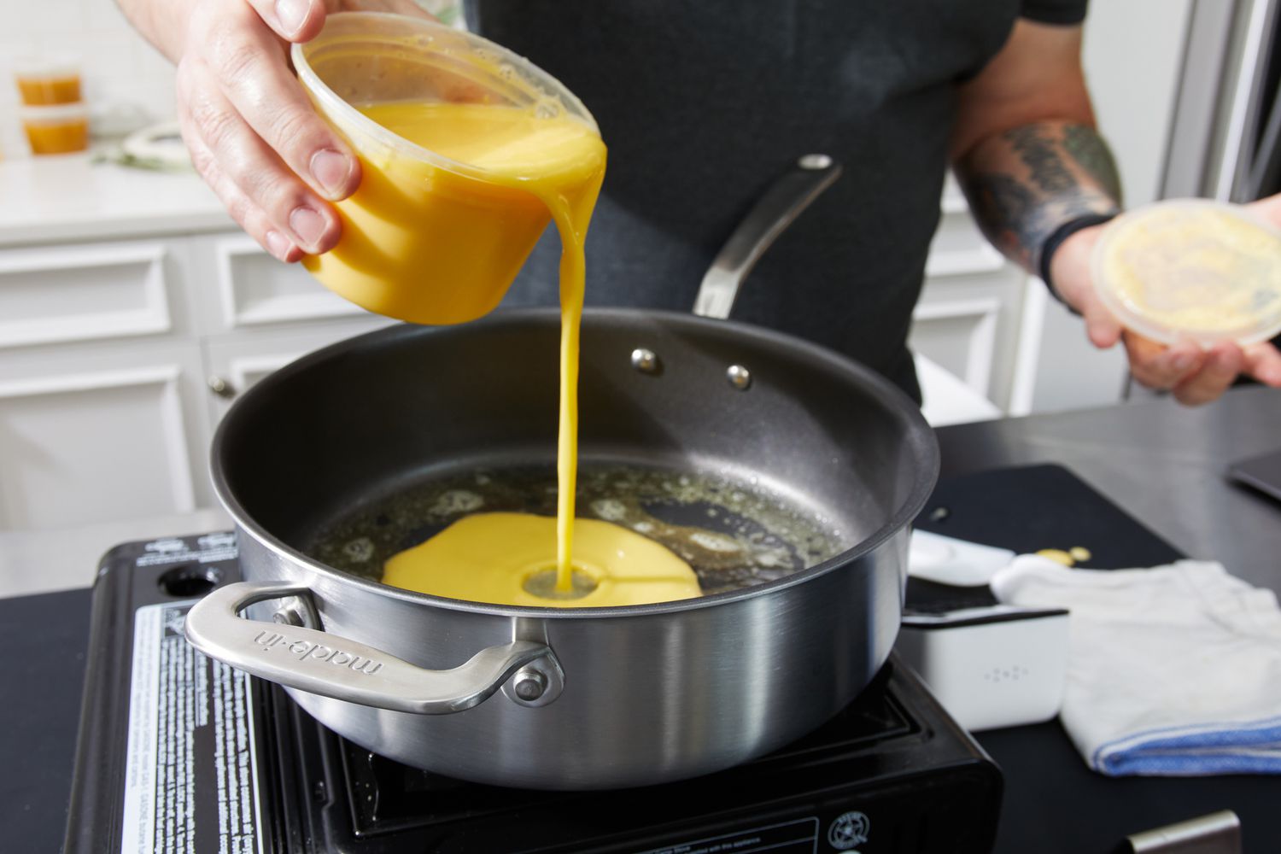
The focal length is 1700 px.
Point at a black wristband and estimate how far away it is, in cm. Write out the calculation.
Pixel: (1058, 242)
Edges: (1044, 282), (1086, 214)
Span in pixels = √((1086 - 1044)² + (282 - 214)²) = 80 px
Real span ≈ 4.7 cm
Depth = focal length × real span / span in pixels = 1700 × 4.7 / 80 = 99.9 cm
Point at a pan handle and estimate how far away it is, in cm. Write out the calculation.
Pixel: (348, 658)
Edges: (186, 625), (550, 699)
Span in pixels = √((550 - 186)² + (699 - 625)²) = 371 px
Real span ≈ 11.7 cm
Depth = focal length × real span / span in pixels = 1700 × 11.7 / 371 = 53.6 cm
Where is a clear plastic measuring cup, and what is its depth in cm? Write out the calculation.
Pixel: (415, 187)
Edges: (402, 15), (446, 323)
Span in pixels = √((446 - 402)² + (323 - 15)²) = 311 px
Real span ≈ 11.8 cm
Depth = focal length × real span / span in pixels = 1700 × 11.8 / 311 = 64.5 cm
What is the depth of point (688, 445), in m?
0.86
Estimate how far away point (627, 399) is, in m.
0.85
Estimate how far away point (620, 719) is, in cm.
56.9
